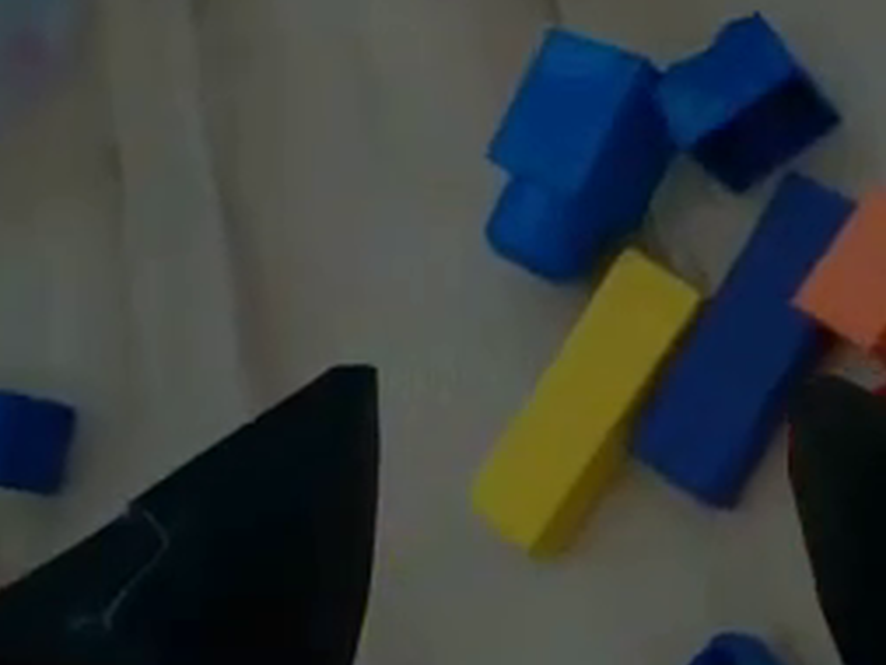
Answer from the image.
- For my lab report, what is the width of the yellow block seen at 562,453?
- 24 millimeters
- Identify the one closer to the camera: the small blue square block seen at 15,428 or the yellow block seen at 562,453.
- the yellow block
